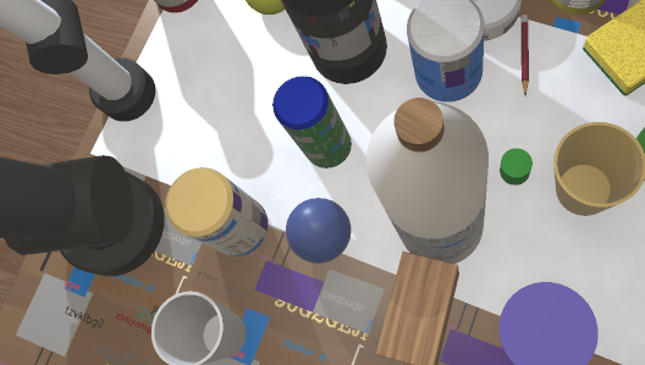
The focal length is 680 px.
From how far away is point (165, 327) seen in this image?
0.66 metres

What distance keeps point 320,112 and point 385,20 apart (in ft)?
0.70

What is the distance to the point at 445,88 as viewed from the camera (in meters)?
0.70

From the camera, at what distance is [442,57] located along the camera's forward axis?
638 mm

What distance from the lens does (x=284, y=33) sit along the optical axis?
2.639 feet

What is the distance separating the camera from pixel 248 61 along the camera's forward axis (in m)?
0.80

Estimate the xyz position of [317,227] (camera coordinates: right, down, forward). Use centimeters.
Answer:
(-0.5, 4.4, 66.5)

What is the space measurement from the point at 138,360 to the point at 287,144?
0.28m

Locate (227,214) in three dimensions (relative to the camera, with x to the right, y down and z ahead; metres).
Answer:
(-0.086, 0.029, 0.631)

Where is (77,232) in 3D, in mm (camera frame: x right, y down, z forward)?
(-228, 47, 652)

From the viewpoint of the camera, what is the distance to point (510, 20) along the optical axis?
2.367ft

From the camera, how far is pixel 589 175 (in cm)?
68.4

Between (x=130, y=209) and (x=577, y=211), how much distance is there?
0.45m

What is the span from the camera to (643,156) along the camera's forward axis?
23.36 inches

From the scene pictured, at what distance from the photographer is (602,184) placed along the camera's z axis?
0.68 m
